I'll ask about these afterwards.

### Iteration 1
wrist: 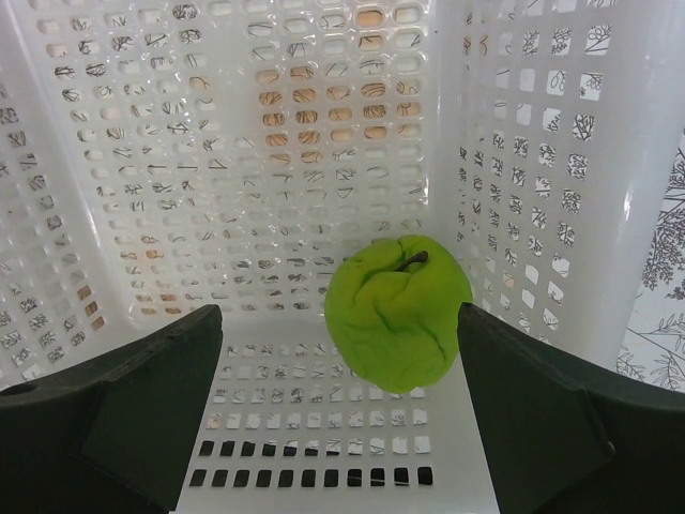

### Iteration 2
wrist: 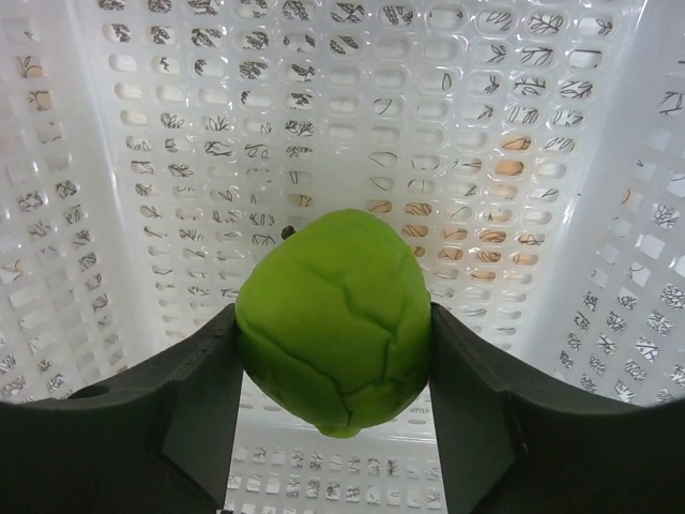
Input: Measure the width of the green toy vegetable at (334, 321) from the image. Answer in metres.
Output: 0.061 meters
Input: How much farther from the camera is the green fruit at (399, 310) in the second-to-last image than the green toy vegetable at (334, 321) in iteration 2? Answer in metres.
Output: 0.050 meters
